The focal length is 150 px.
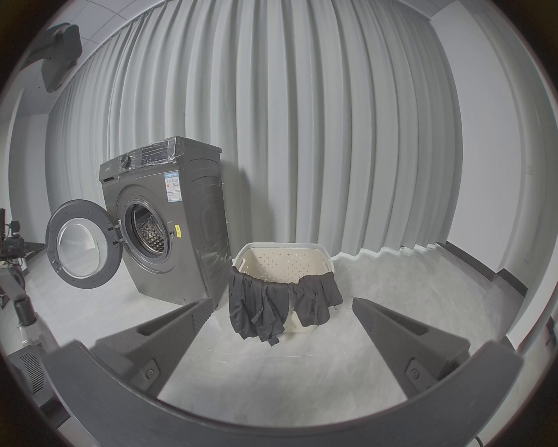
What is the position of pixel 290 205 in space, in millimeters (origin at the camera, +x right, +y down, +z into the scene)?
(79, -124, 1040)

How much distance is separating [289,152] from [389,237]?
1122 millimetres

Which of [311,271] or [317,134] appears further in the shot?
[317,134]

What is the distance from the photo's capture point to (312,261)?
717 mm

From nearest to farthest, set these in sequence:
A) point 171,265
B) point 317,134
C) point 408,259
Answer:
point 171,265
point 317,134
point 408,259

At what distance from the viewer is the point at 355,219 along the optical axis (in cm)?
108.4

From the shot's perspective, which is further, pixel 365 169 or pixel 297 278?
pixel 365 169

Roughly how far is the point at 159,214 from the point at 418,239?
6.512ft

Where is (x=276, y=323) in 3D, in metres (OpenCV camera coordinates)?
(-0.010, 0.356, 0.477)

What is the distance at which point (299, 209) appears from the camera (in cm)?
109.6

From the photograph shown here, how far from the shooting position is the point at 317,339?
0.559 m

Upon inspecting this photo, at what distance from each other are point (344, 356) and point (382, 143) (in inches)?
52.23

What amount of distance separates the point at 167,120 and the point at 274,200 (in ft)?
3.341

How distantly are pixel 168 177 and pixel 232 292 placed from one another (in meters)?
0.478

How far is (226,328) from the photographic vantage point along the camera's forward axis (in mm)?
612

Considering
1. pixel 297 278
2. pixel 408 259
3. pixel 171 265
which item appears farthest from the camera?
pixel 408 259

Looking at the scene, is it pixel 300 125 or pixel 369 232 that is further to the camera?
pixel 369 232

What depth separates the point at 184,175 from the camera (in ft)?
1.603

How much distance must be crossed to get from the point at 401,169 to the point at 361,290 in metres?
0.978

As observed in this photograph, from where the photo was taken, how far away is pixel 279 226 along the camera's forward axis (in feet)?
3.646

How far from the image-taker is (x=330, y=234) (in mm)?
1117

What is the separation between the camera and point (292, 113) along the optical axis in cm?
84.0

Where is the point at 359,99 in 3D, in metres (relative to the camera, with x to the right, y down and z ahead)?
(0.566, -0.869, 0.795)
